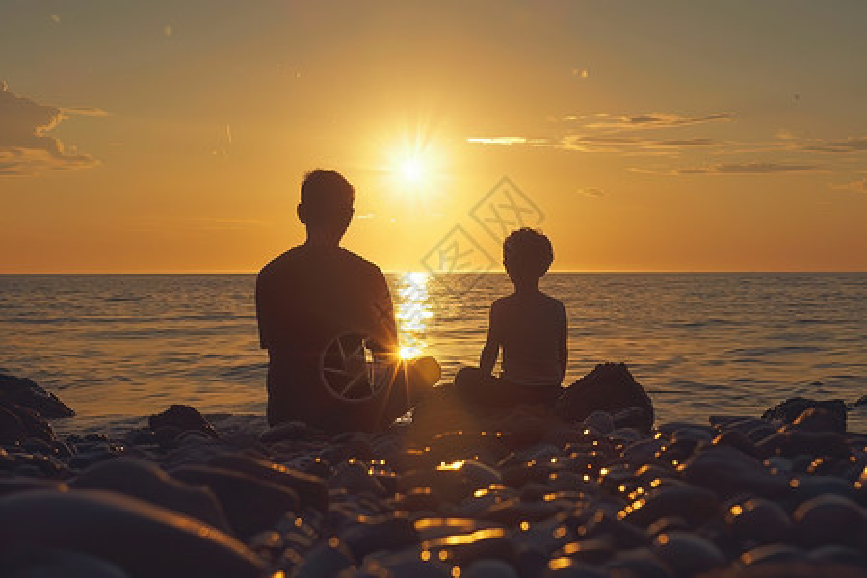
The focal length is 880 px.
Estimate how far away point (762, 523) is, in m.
3.02
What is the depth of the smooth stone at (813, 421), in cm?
538.7
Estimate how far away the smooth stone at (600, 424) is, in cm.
674.2
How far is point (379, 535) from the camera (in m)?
2.98
